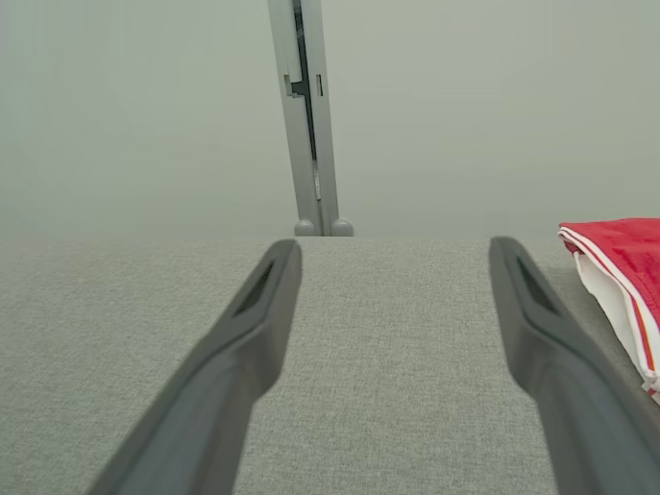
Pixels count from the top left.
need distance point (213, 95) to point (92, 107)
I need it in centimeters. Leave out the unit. 23.4
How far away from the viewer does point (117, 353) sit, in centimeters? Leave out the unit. 36.7
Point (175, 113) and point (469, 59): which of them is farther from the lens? point (175, 113)
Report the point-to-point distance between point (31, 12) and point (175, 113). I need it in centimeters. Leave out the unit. 29.0
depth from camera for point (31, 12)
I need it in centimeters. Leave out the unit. 81.7
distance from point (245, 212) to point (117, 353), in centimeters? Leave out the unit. 56.5
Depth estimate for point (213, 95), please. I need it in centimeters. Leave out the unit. 81.9
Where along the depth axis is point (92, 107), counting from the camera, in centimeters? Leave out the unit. 87.6
